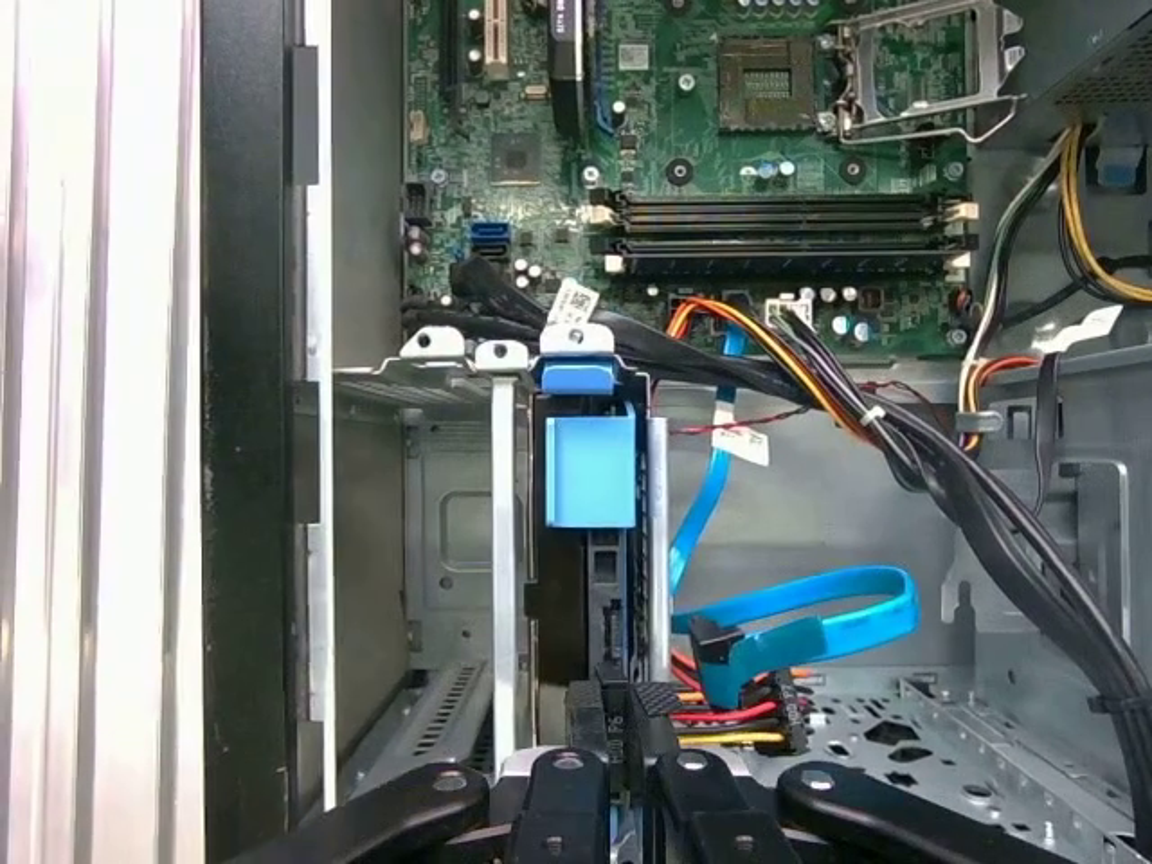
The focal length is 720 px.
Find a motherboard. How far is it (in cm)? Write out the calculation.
Location: (645, 152)
Edges: (407, 181), (967, 181)
Apparent size = 967 - 407 = 560 px
True size ≈ 24.3 cm
Depth = focal length × true size / apparent size = 720 × 24.3 / 560 = 31.2 cm
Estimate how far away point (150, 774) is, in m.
0.332
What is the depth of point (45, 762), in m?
0.333
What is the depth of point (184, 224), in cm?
33.4
